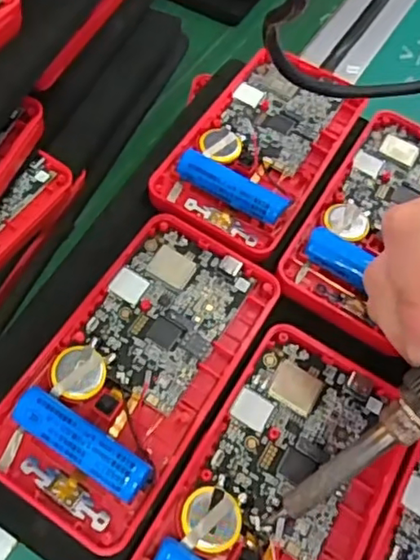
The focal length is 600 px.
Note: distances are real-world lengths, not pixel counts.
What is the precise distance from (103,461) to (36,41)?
157 mm

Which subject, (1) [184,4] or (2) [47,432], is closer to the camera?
(2) [47,432]

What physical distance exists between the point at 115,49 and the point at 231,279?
155mm

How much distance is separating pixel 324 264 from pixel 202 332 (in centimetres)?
6.1

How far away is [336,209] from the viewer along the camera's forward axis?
270 millimetres

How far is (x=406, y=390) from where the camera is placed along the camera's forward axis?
186 millimetres

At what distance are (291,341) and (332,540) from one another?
0.227 feet

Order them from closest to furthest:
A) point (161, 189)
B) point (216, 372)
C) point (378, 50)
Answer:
1. point (216, 372)
2. point (161, 189)
3. point (378, 50)

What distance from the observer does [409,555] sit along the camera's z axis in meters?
0.209

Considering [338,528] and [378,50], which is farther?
[378,50]

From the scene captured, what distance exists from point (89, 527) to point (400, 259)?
0.422 ft

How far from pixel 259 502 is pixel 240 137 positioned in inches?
6.33

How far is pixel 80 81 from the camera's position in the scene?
29.5 centimetres

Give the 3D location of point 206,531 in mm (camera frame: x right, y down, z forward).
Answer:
(-1, 82, 200)

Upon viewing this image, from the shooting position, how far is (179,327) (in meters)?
0.232

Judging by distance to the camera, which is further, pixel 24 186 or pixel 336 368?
pixel 24 186

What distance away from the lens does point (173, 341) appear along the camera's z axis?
0.754 ft

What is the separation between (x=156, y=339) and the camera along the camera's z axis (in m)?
0.229

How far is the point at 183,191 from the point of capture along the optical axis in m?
0.267

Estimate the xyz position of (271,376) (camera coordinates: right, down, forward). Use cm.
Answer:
(2.3, 3.6, 22.9)

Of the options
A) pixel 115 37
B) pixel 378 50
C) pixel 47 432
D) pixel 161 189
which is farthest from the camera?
pixel 378 50

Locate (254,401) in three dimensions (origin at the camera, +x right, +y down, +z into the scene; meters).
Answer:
(0.016, 0.044, 0.224)

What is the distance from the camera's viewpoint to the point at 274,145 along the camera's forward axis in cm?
28.5
